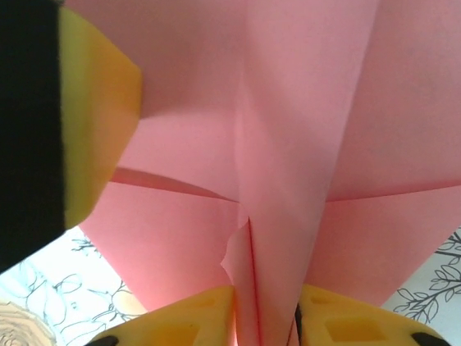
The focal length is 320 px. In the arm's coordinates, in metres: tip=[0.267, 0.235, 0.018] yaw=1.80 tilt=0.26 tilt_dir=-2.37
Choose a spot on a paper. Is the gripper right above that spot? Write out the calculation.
Paper: at (303, 98)
Spot straight below the gripper: (262, 298)
Error right in the picture ≈ 0.011 m
Error up in the picture ≈ 0.057 m
Picture right, in the arm's axes = (cos(yaw), sin(yaw)) = (cos(1.80), sin(1.80)) = (-0.227, 0.974)
Picture up, in the arm's axes = (-sin(yaw), cos(yaw)) = (-0.974, -0.227)
Move = error right · picture right + error up · picture up = 0.011 · (-0.227, 0.974) + 0.057 · (-0.974, -0.227) = (-0.058, -0.002) m
New position = tip + move = (0.267, 0.235) + (-0.058, -0.002) = (0.209, 0.233) m
Distance to move = √((-0.058)² + (-0.002)²) = 0.058 m
Lined up (within 0.02 m)? 0.058 ≥ 0.02, so no
